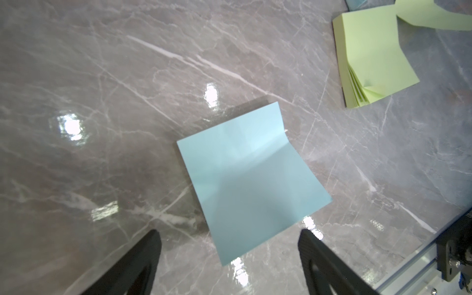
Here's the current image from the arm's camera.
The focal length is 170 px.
- If the camera faces along -z, as in OpenGL, which would have the smaller z coordinate, the green page near (x=420, y=12) or the blue page near (x=236, y=199)?
- The green page
- Suppose a robot drags the green page near (x=420, y=12) a little to the right. Relative to the image, is that away from the centre or toward the centre?
- Away from the centre
- Which way would a fan aimed from the blue page near (x=236, y=199) at the green page near (x=420, y=12) push the air, right or left as seen by the camera?
- Right
- Suppose a laser rangefinder on the camera measures both. Which reflection returns later, the blue page near (x=236, y=199) or the green page near (x=420, y=12)?
- The green page
